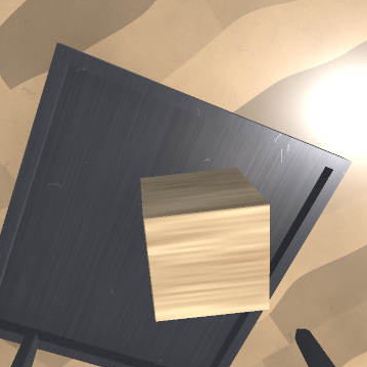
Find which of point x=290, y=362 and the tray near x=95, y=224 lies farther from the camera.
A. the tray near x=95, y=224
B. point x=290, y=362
B
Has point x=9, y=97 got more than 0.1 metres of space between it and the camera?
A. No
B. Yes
B
